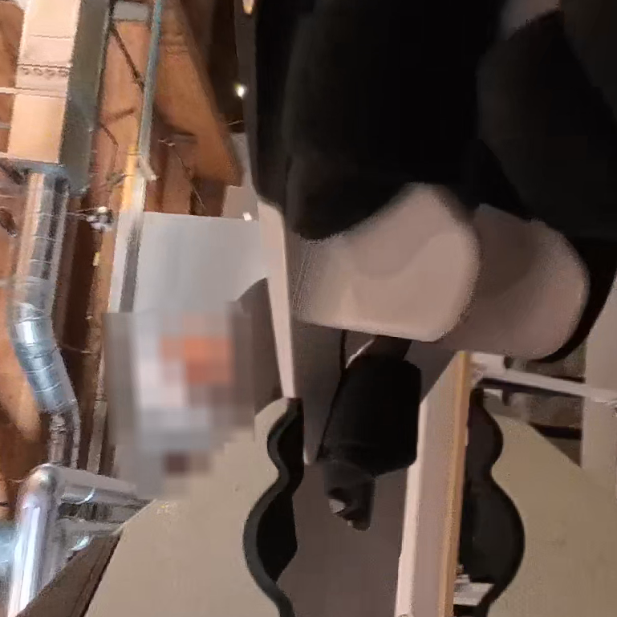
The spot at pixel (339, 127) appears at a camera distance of 11.3 cm.
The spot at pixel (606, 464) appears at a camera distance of 52.9 cm.
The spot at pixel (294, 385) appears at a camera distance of 15.5 cm.
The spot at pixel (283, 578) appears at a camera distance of 47.1 cm.
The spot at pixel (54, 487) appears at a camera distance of 314.0 cm.
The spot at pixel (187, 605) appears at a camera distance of 7.7 cm.
